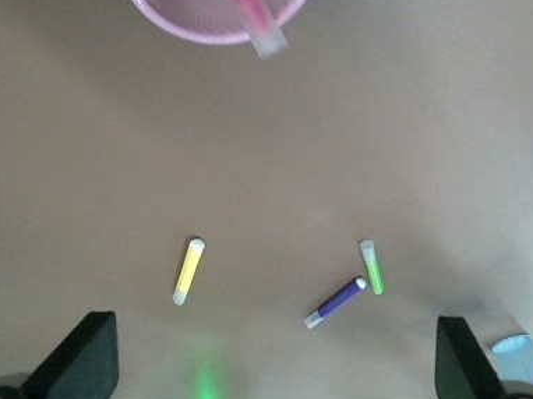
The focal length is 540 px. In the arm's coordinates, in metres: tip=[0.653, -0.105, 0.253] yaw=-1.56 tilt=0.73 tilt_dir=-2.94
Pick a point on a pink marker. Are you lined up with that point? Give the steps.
Pink marker: pixel (258, 23)
Where the gripper would land if lowered vertically: (233, 39)
Offset right in the image ≈ 0.013 m
Offset up in the image ≈ 0.014 m
Image right, in the arm's axes = (cos(yaw), sin(yaw)) = (cos(-1.56), sin(-1.56)) = (0.011, -1.000)
Image up, in the arm's axes = (-sin(yaw), cos(yaw)) = (1.000, 0.011)
Move = offset right × image right + offset up × image up = 0.013 × (0.011, -1.000) + 0.014 × (1.000, 0.011) = (0.014, -0.013) m
Target = tip + move = (0.653, -0.105) + (0.014, -0.013) = (0.667, -0.118) m
Distance to move = √(0.014² + (-0.013)²) = 0.019 m
Lined up (within 0.02 m)? 0.019 < 0.02, so yes
